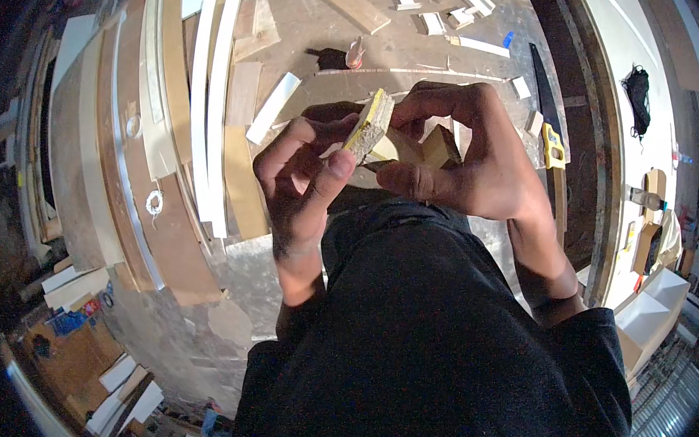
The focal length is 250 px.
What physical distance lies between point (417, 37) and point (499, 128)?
22.48 inches

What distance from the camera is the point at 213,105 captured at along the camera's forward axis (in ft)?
1.736

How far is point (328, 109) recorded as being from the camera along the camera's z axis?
0.188 metres

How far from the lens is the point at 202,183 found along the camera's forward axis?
0.589 meters

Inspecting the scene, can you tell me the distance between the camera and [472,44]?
0.506m

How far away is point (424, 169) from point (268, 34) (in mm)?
639

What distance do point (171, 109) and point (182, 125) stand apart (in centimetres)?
6.2

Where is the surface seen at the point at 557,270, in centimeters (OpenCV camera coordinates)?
(21.9, 5.8, 19.8)

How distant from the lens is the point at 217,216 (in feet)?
2.034

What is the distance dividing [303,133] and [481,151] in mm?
117

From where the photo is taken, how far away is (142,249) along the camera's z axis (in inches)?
24.32

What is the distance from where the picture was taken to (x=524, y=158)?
0.136 meters

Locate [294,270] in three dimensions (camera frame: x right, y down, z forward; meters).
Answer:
(-0.055, 0.051, 0.245)

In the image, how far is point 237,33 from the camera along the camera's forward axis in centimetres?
49.0

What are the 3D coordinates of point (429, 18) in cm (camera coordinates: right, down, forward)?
(20.2, -51.9, 48.1)

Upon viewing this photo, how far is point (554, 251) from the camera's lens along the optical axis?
17.7cm
